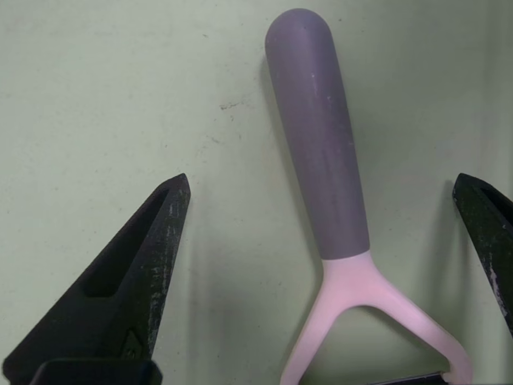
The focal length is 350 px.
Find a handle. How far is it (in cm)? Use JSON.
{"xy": [301, 56], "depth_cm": 11.0}
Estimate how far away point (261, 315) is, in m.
0.13
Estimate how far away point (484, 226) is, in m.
0.10
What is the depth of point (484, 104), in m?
0.12
